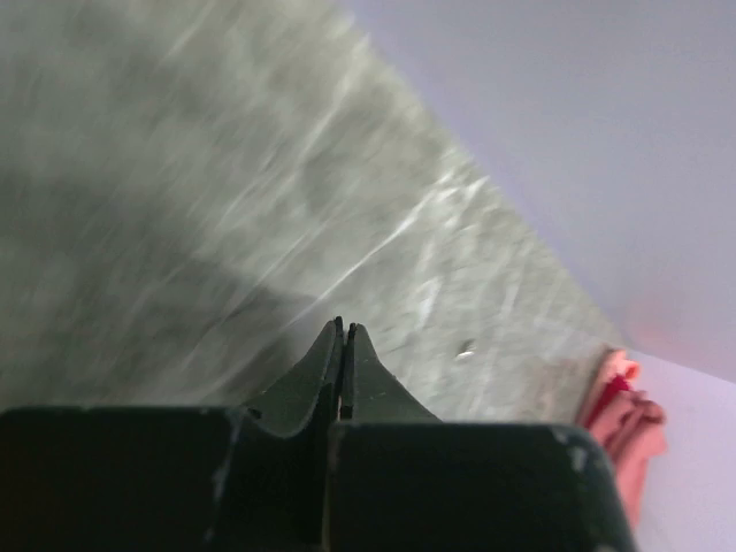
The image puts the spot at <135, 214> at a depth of 11.4 centimeters.
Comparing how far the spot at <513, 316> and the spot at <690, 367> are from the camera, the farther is the spot at <690, 367>.
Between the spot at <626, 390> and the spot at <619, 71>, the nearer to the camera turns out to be the spot at <619, 71>.
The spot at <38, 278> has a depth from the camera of 10.2 centimeters.
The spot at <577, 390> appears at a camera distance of 53.1 centimeters.
